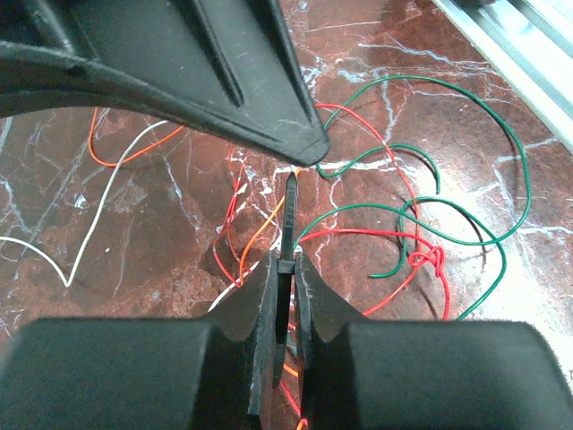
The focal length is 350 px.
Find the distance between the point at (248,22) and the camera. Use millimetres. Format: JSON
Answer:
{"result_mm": 110}
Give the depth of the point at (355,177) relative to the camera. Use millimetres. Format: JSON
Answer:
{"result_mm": 226}
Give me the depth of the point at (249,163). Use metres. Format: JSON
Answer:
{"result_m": 0.246}
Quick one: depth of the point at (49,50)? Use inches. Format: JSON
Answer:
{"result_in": 3.5}
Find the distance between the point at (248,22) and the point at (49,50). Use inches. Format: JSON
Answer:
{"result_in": 2.2}
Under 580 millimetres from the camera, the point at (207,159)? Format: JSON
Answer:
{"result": true}
